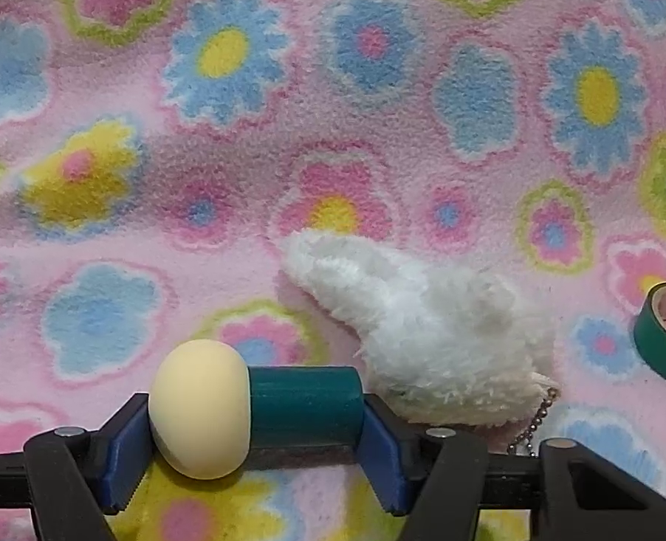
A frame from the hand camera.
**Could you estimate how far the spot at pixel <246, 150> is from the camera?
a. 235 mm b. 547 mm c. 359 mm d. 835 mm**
a. 235 mm

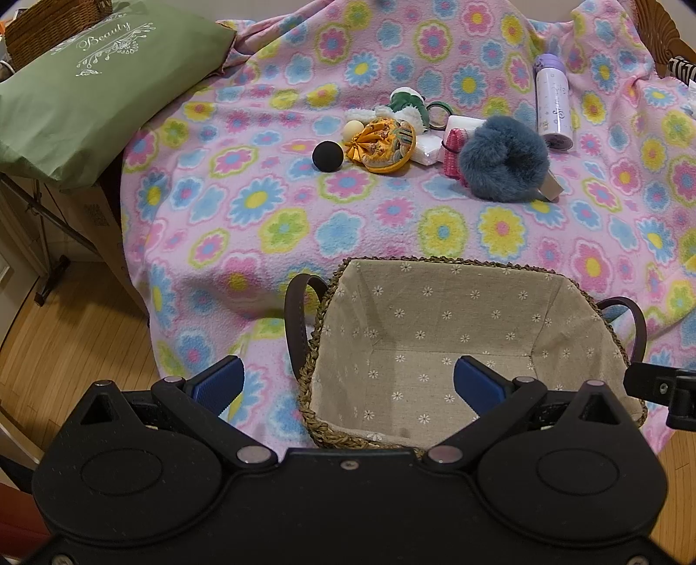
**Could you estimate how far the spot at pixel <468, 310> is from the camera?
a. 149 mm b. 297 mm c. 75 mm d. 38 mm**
b. 297 mm

